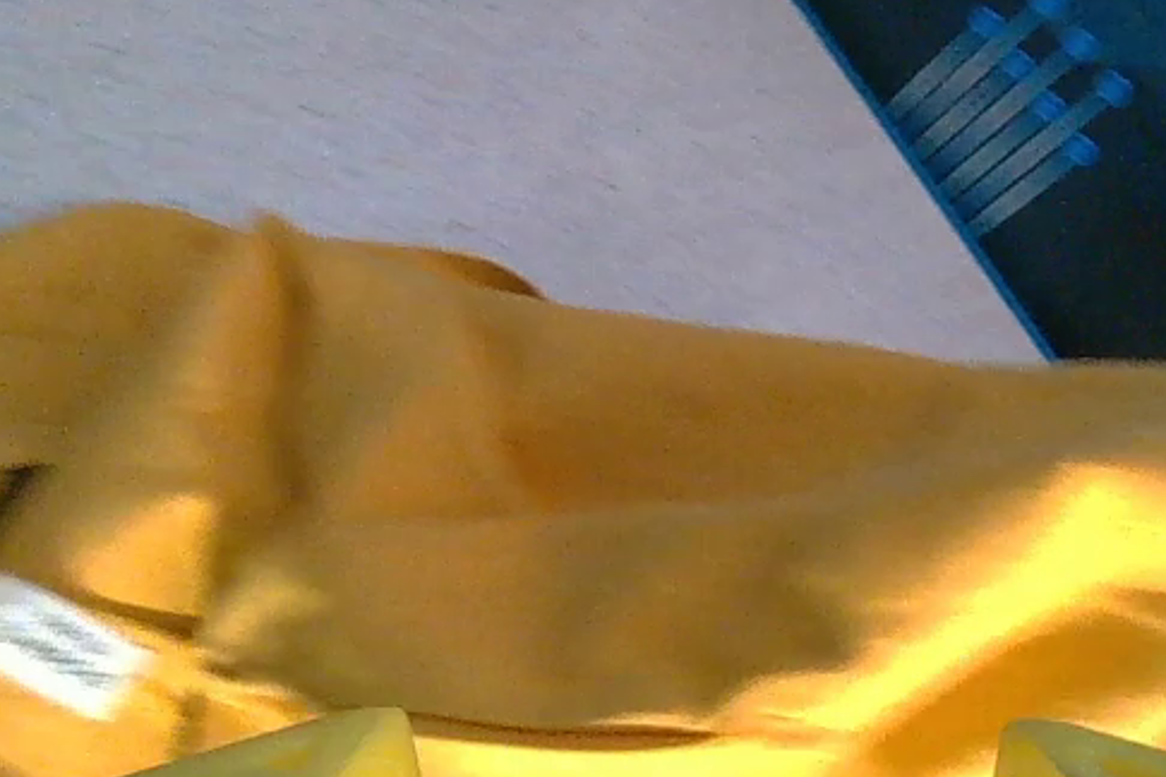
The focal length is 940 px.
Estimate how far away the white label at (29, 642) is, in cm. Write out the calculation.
Physical size ≈ 1.9 cm
Edge pixels: (12, 678), (52, 596)
Size in pixels = √((52 − 12)² + (678 − 596)²) = 91 px
Distance from the camera = focal length × physical size / size in pixels = 940 × 1.9 / 91 = 19.6 cm
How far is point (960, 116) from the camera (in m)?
0.679
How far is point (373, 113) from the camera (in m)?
0.396
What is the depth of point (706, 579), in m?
0.166
